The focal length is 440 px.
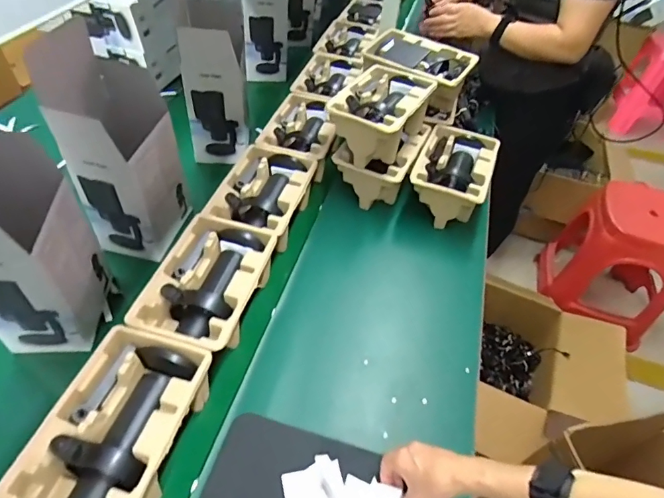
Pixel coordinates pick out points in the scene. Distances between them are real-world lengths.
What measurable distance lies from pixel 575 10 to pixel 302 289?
81.1 cm

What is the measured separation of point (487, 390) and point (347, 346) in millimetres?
727

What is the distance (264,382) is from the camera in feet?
2.229

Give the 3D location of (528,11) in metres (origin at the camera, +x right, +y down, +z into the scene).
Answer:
(0.469, -0.567, 1.047)

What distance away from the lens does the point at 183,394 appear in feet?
1.773

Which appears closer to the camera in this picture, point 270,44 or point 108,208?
point 108,208

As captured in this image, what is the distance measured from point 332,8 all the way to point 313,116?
1002mm

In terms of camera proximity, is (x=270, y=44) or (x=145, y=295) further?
(x=270, y=44)

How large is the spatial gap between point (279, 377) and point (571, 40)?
920mm

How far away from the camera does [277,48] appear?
1.226m

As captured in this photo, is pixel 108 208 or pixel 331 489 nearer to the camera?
pixel 331 489

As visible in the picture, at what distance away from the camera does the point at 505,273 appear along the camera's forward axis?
2003 mm

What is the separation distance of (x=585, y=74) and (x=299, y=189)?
0.981 meters

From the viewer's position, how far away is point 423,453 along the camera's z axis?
0.521m

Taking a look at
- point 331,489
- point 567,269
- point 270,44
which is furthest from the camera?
point 567,269

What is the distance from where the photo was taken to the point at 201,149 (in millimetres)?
983

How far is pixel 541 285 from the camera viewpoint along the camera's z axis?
5.794 feet

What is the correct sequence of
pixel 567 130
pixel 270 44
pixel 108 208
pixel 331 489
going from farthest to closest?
pixel 567 130 > pixel 270 44 > pixel 108 208 > pixel 331 489

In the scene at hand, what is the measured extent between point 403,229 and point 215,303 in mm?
428

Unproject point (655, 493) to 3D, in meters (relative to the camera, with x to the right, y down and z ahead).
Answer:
(0.268, 0.203, 0.363)

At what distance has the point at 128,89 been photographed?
768mm

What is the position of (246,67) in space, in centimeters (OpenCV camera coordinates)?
(-24.6, -52.5, 126.4)

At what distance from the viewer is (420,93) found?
0.849 metres
